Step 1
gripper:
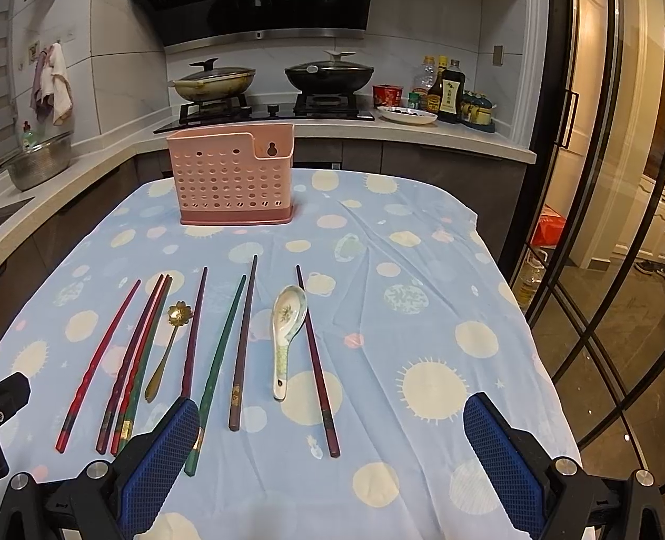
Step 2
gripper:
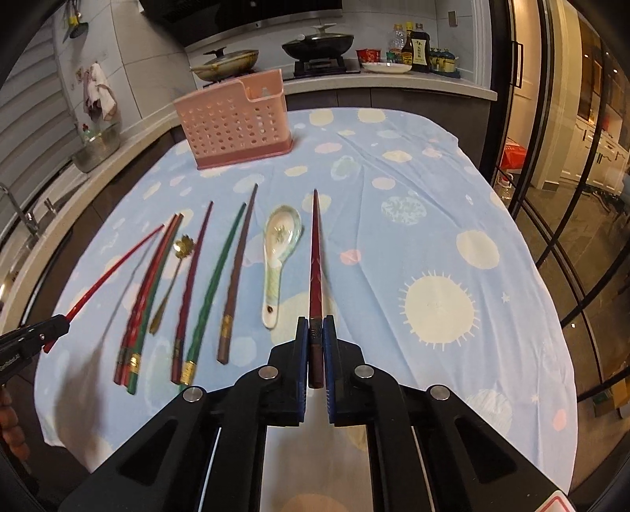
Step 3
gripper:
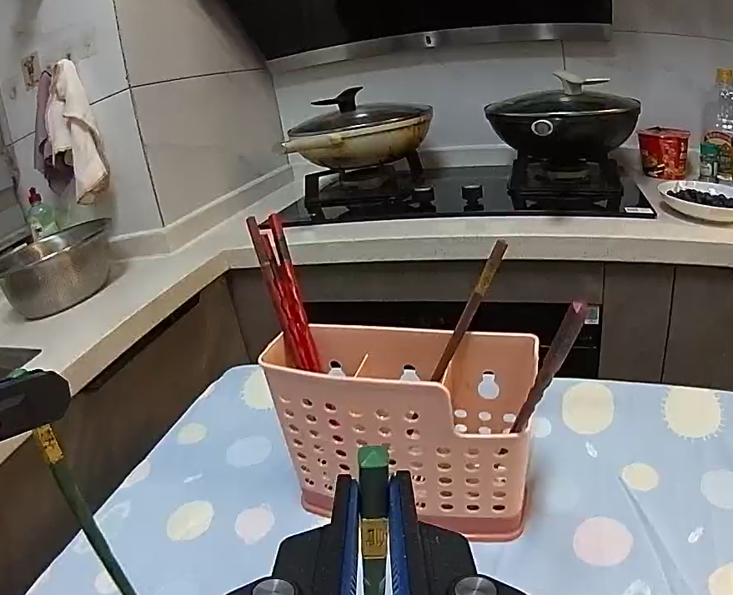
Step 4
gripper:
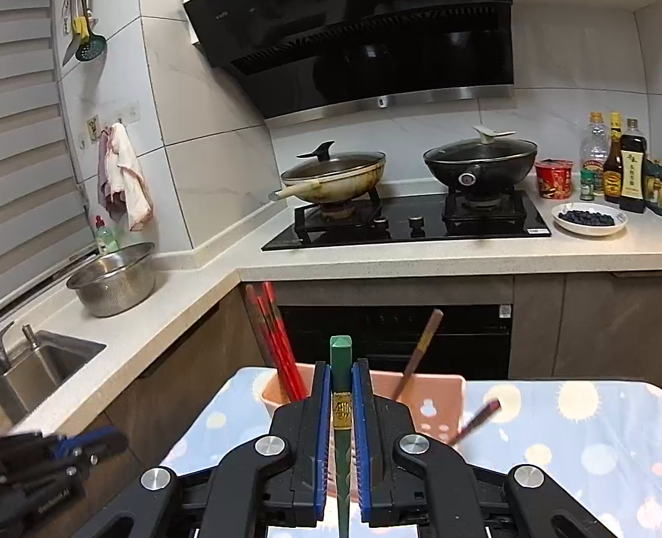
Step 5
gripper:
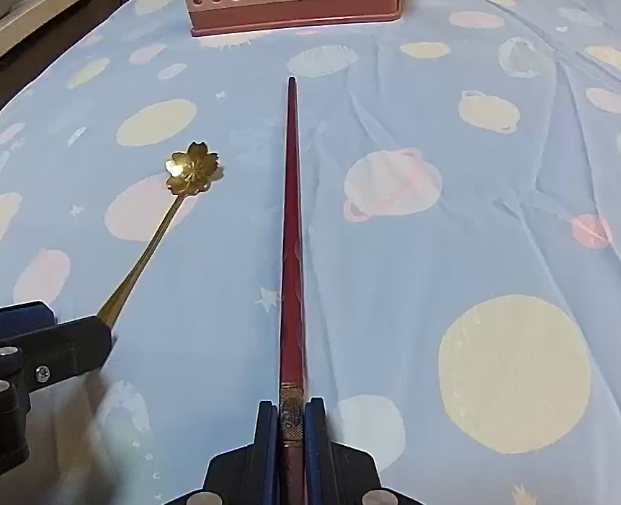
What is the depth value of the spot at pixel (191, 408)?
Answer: Judging by eye, the spot at pixel (191, 408) is 0.131 meters from the camera.
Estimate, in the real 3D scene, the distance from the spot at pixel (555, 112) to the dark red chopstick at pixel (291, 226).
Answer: The distance from the spot at pixel (555, 112) to the dark red chopstick at pixel (291, 226) is 0.165 meters.
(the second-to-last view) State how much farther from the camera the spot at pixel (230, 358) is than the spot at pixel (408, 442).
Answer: Compared with the spot at pixel (408, 442), the spot at pixel (230, 358) is farther from the lens by 0.856 meters.
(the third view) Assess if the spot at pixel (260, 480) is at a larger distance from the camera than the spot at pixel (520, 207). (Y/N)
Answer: N
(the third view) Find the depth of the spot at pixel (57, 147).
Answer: The picture puts the spot at pixel (57, 147) at a depth of 0.912 meters.
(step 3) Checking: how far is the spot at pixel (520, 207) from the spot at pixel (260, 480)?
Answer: The spot at pixel (260, 480) lies at a distance from the spot at pixel (520, 207) of about 0.675 meters.
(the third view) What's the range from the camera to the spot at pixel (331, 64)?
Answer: The spot at pixel (331, 64) is at a depth of 1.324 meters.
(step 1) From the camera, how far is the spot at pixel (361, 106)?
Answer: The camera depth at the spot at pixel (361, 106) is 1.234 meters.
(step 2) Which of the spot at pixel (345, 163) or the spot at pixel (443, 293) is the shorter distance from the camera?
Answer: Looking at the spot at pixel (345, 163) and the spot at pixel (443, 293), what sits nearer the lens is the spot at pixel (443, 293).
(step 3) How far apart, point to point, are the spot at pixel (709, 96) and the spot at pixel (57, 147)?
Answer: distance from the spot at pixel (709, 96) to the spot at pixel (57, 147) is roughly 1.509 meters
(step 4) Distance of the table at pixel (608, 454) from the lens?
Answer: The distance between the lens and the table at pixel (608, 454) is 0.302 meters.
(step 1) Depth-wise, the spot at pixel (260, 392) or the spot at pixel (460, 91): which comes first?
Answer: When the spot at pixel (260, 392) and the spot at pixel (460, 91) are compared by distance to the camera, the closer is the spot at pixel (260, 392).
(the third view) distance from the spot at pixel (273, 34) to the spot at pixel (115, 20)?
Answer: A string stretched from the spot at pixel (273, 34) to the spot at pixel (115, 20) would measure 0.484 meters.
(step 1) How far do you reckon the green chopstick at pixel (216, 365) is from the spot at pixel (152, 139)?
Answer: As the crow flies, the green chopstick at pixel (216, 365) to the spot at pixel (152, 139) is 0.926 meters.
